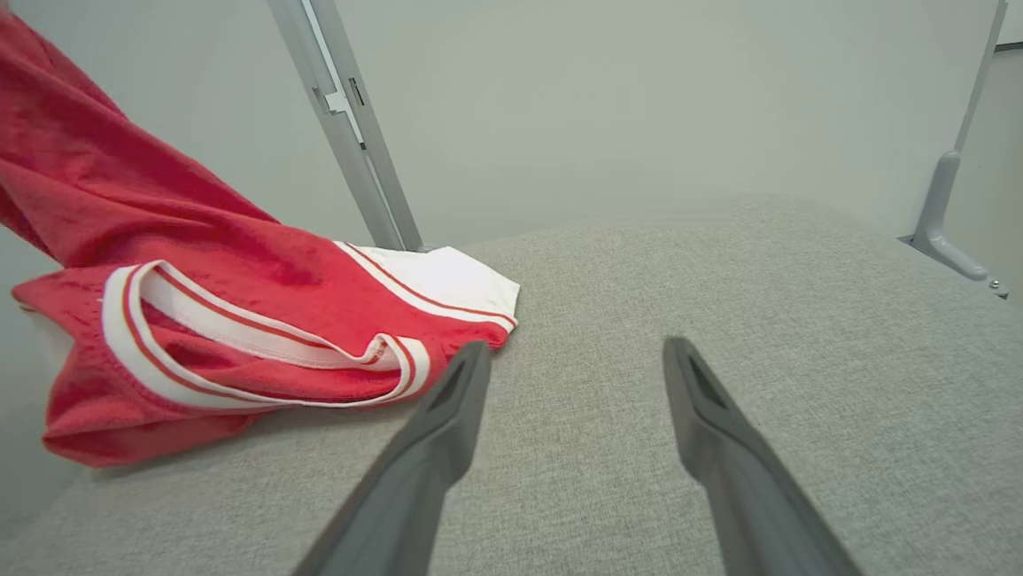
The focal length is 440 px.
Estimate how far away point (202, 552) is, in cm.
18.8
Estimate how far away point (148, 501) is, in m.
0.214
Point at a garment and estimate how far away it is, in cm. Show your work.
Location: (223, 317)
Opposite edges: (97, 466), (239, 196)
Apparent size = √((239 − 97)² + (466 − 196)²) = 305 px
Physical size ≈ 16.9 cm
Distance from the camera = focal length × physical size / apparent size = 440 × 16.9 / 305 = 24.4 cm
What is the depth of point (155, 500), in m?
0.214
